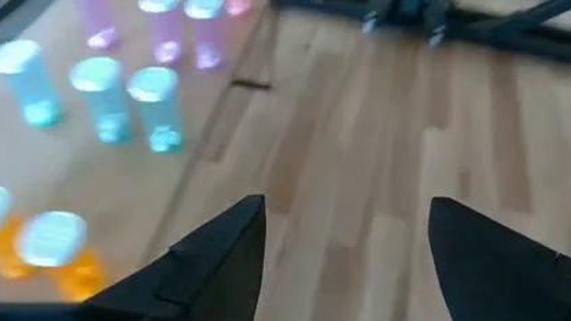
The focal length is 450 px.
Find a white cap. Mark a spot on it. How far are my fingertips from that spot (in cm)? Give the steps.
Where the fingertips would meet: at (357, 218), depth ≈ 11.0 cm
White cap: at (52, 238), depth ≈ 21.1 cm
Forward = object depth - fingertip depth = 21.1 - 11.0 = 10.1 cm
Right of the fingertips ≈ -13.6 cm
Down from the fingertips ≈ 2.7 cm
Straight-line distance = √(forward² + right² + down²) = √(10.1² + (-13.6)² + 2.7²) = 17.2 cm
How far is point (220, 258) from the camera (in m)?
0.07
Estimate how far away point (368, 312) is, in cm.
41.3
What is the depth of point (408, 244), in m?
0.46
